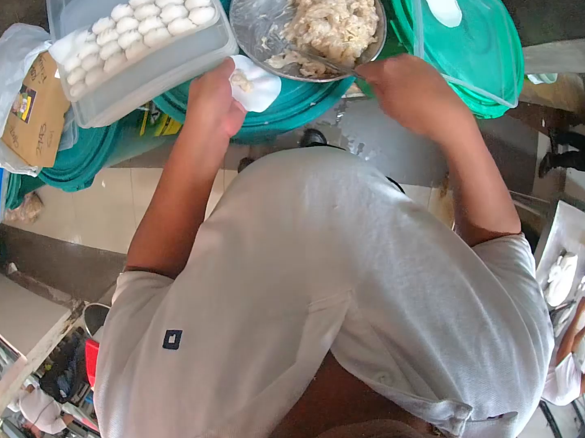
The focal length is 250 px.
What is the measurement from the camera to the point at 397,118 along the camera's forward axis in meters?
0.237

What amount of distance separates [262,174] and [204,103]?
0.365 ft

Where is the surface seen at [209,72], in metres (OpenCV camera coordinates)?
(-0.098, -0.179, 0.256)

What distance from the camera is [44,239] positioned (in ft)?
4.792

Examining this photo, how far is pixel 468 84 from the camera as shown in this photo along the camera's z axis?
1.251 feet

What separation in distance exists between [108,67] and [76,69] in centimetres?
7.7

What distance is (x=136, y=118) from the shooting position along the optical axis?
463mm

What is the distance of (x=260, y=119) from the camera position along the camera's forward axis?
40.8 cm

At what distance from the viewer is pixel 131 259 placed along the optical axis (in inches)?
11.24

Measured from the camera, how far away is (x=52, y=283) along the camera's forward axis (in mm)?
1580

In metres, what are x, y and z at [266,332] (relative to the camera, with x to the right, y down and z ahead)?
(-0.016, 0.077, 0.156)

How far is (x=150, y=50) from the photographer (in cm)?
26.3

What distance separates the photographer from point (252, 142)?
17.00 inches

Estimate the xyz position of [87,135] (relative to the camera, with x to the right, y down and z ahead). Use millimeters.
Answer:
(-443, -180, 386)

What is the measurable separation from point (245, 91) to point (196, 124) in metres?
0.109
